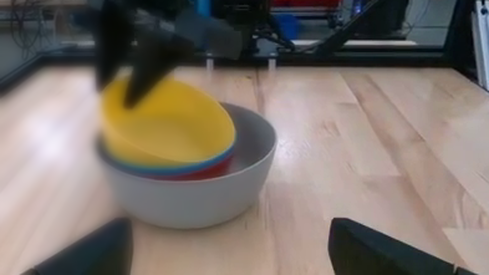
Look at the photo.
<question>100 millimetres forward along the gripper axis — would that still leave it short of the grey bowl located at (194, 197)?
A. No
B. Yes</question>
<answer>B</answer>
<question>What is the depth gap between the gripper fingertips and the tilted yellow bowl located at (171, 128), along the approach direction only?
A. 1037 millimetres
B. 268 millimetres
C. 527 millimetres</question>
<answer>B</answer>
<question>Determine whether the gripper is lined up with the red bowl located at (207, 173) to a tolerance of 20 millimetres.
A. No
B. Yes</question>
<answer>A</answer>
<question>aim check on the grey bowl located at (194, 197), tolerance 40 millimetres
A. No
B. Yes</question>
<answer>A</answer>
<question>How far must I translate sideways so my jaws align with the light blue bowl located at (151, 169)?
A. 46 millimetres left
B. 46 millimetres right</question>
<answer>A</answer>
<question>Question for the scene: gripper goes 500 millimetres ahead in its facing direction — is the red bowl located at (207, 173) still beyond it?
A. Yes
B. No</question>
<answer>B</answer>
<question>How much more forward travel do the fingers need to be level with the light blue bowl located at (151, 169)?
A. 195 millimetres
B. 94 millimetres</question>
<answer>A</answer>
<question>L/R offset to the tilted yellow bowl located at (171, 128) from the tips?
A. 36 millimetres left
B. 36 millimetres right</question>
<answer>A</answer>
